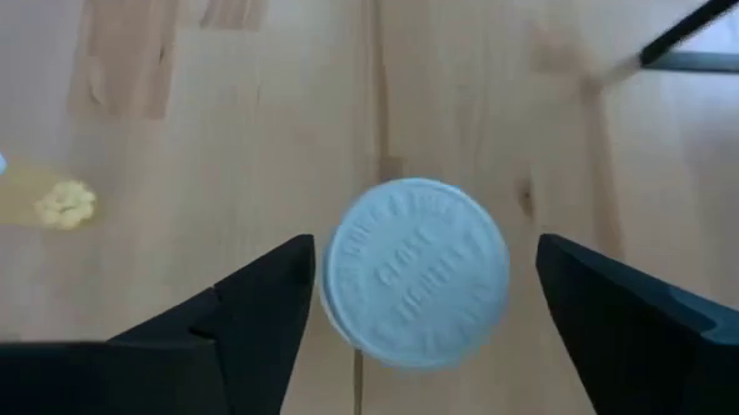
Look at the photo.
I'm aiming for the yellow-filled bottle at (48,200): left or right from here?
Should be left.
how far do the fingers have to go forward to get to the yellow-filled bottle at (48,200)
Around 0.063 m forward.
